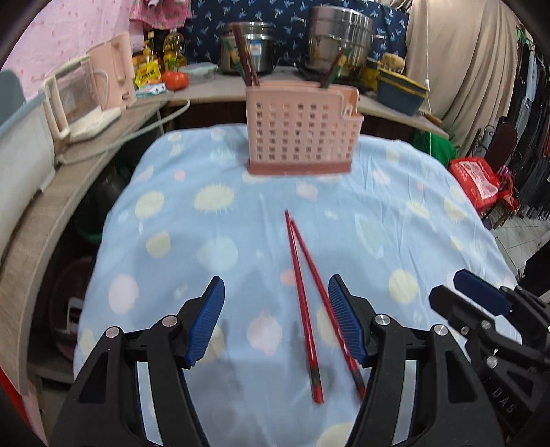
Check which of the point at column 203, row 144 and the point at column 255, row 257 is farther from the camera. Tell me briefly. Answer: The farther one is the point at column 203, row 144.
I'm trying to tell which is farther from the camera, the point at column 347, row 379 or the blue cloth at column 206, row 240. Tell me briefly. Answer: I'd go with the blue cloth at column 206, row 240.
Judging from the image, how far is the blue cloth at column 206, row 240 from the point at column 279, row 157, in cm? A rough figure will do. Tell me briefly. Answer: Around 17 cm.
